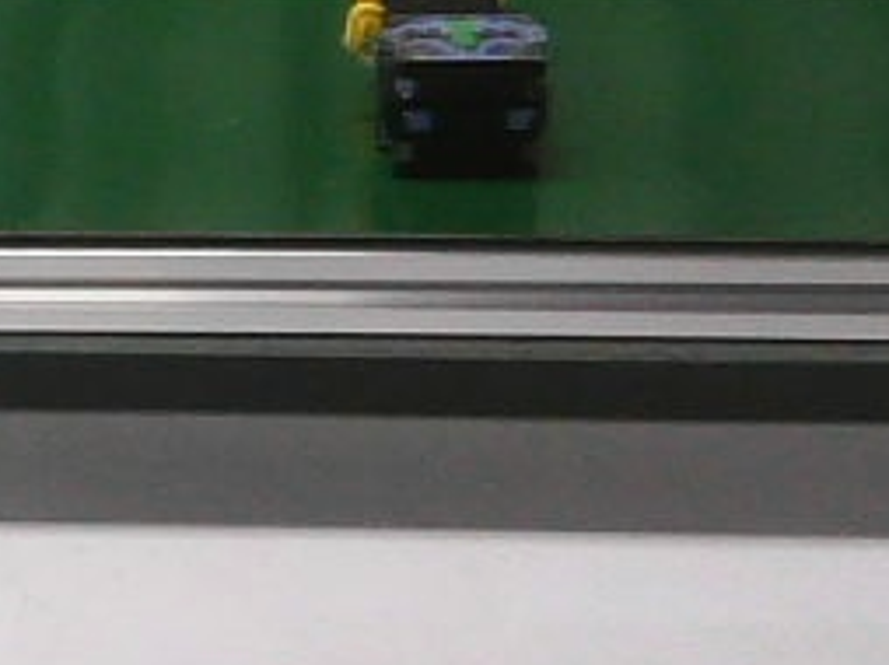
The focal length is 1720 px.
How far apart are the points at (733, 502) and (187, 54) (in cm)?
17.3
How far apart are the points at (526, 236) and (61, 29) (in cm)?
16.0
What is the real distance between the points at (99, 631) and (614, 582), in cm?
10.7
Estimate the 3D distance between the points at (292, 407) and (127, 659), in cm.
9.3
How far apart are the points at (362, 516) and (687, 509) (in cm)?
7.2
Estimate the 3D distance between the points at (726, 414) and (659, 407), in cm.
1.6
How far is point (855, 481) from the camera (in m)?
0.39
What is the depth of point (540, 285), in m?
0.36
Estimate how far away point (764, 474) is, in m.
0.39
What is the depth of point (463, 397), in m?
0.42
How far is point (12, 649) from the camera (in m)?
0.34
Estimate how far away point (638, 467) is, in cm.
39.4
